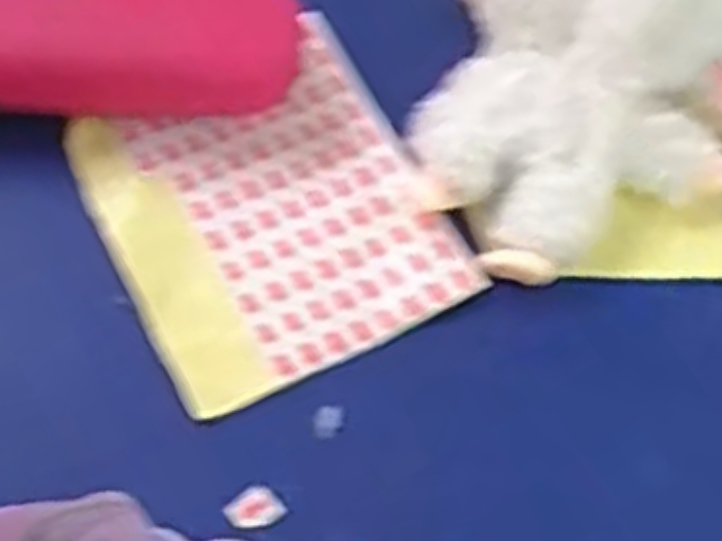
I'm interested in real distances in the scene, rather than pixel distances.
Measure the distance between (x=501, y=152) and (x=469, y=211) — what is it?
0.022 m

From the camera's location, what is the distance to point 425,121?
41.4cm

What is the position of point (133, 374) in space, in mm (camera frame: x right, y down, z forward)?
(-71, 33, 393)

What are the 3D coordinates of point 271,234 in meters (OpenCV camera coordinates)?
(-0.030, -0.011, 0.415)

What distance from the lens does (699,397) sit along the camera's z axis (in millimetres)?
403

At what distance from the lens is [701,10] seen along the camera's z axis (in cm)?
40.7

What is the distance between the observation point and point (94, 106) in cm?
41.2

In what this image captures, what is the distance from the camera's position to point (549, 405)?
0.397m

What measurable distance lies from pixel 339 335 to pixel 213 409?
47mm

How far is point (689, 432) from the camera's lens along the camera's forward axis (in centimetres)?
39.9

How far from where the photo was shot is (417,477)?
387 mm

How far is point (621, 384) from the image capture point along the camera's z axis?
0.401 meters

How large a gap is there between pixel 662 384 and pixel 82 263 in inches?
7.34

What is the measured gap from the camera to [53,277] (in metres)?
0.403

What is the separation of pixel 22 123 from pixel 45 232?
0.119 feet

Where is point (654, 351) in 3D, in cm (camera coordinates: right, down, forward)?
(9.2, 2.6, 40.7)
